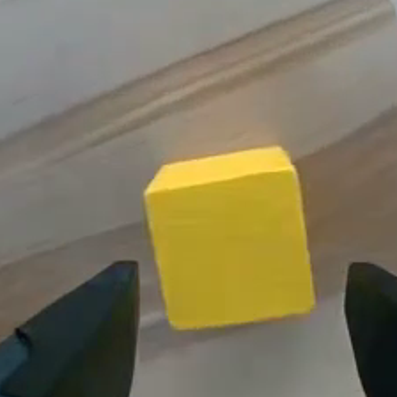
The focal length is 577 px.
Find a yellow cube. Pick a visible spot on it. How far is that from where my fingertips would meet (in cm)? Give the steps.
Where the fingertips would meet: pixel (253, 291), depth ≈ 11.0 cm
Yellow cube: pixel (229, 238), depth ≈ 10.8 cm
Forward = object depth - fingertip depth = 10.8 - 11.0 = -0.2 cm
Right of the fingertips ≈ -0.5 cm
Down from the fingertips ≈ -1.0 cm
Total distance = sqrt(forward^2 + right^2 + down^2) = sqrt((-0.2)^2 + (-0.5)^2 + (-1.0)^2) = 1.1 cm
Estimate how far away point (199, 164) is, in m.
0.130
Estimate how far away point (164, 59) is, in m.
0.132
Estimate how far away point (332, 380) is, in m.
0.147
